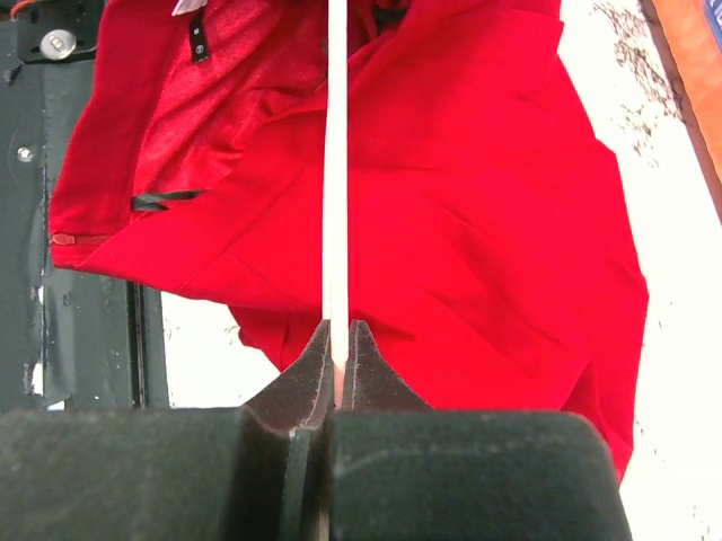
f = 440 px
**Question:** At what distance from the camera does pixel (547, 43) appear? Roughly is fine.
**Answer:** around 279 millimetres

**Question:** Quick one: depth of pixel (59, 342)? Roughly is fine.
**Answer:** around 313 millimetres

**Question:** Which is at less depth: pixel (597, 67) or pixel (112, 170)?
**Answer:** pixel (112, 170)

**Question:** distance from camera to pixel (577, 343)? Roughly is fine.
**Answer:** around 250 millimetres

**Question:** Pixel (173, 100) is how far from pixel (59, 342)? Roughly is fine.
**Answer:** around 190 millimetres

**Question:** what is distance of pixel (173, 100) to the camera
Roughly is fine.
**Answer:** around 268 millimetres

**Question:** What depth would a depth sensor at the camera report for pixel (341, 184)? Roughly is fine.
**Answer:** around 106 millimetres

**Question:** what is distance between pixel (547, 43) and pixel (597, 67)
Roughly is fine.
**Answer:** around 110 millimetres

